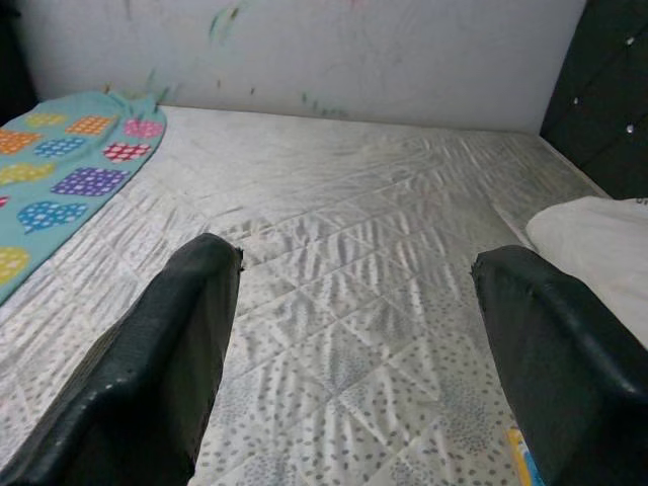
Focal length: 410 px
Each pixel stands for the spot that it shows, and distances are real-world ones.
Q: distance between point (312, 165) and point (360, 371)?
64 centimeters
Who is nearer to the camera, point (149, 318) or point (360, 371)?
Point (149, 318)
So how far away from us is point (333, 300) in this picture?
66 centimeters
Give the depth of point (290, 194) relative to the camera.
94 centimeters
Distance from camera: which is greater, point (264, 338) or point (312, 165)?
Point (312, 165)
Please estimate how far point (149, 318) lies from point (264, 338).
54 centimeters
Point (243, 378): more than 34 centimeters from the lens or not? (yes/no)
Yes
